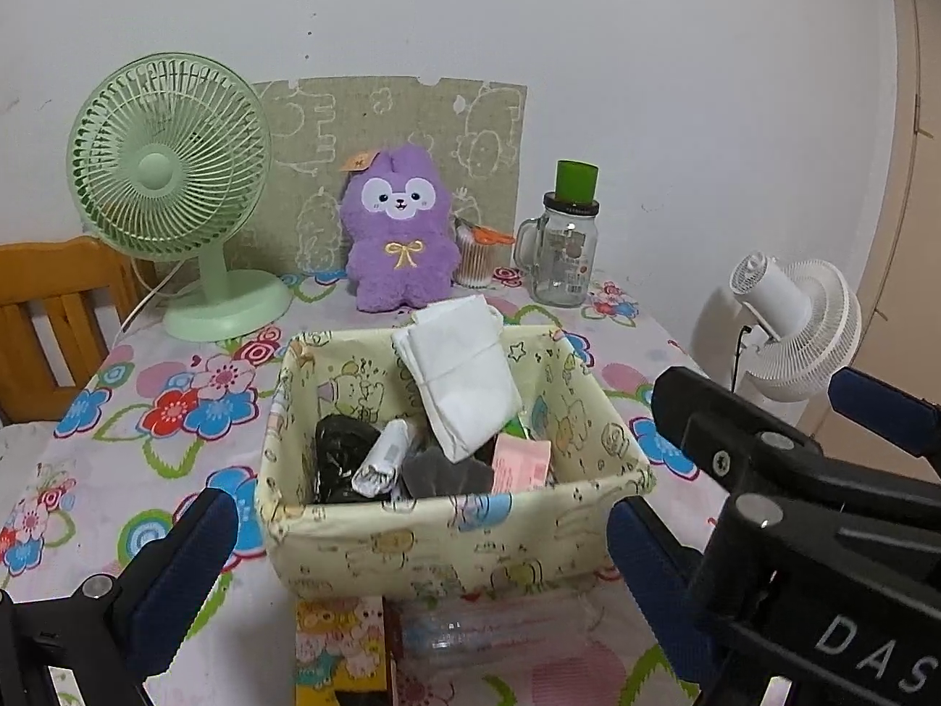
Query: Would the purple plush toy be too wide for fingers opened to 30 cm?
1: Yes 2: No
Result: 2
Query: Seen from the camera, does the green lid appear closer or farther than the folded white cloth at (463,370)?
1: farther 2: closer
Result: 1
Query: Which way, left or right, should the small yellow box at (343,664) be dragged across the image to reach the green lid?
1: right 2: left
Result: 1
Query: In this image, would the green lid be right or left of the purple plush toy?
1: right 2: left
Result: 1
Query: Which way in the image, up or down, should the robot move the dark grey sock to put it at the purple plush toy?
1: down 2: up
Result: 2
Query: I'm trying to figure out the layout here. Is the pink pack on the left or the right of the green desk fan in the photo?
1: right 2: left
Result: 1
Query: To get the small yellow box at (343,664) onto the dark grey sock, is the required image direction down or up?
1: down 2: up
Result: 2
